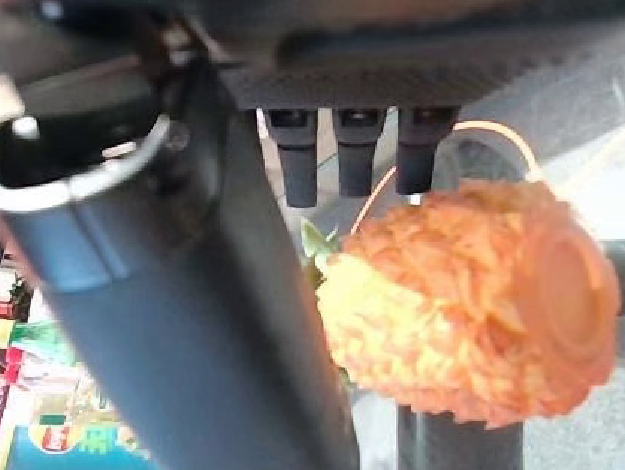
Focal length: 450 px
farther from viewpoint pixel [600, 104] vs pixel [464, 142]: pixel [464, 142]
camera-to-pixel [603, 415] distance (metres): 0.194
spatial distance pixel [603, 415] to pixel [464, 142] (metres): 0.180
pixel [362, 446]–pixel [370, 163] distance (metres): 0.253
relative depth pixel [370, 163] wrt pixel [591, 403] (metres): -0.048
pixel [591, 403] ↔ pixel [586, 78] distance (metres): 0.161
